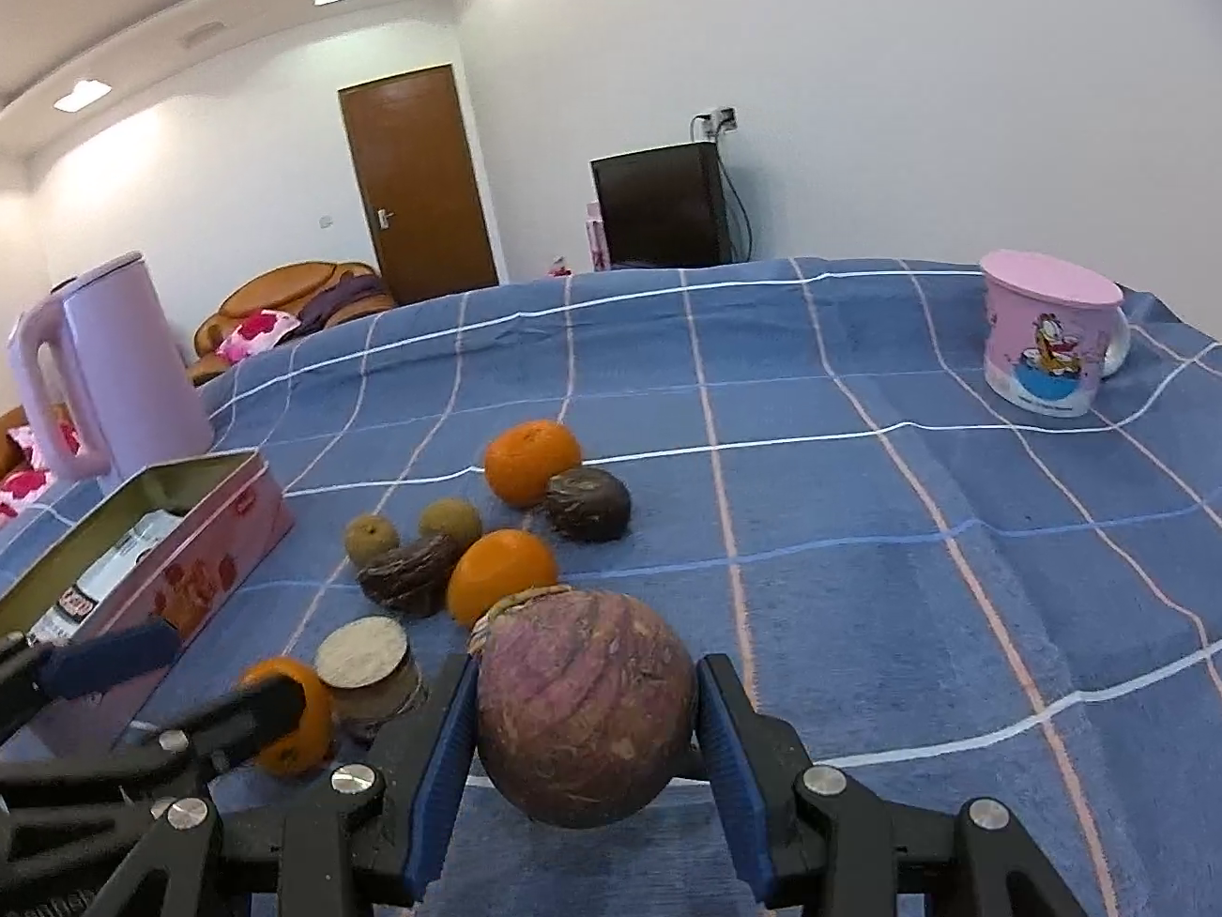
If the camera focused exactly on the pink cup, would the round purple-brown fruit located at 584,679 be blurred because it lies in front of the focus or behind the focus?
in front of the focus

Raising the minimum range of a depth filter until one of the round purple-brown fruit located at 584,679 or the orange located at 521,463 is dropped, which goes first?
the round purple-brown fruit

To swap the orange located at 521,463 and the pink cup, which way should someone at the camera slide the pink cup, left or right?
left

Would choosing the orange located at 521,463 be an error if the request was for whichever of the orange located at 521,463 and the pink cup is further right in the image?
yes

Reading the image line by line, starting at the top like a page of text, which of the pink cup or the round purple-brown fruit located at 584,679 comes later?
the round purple-brown fruit

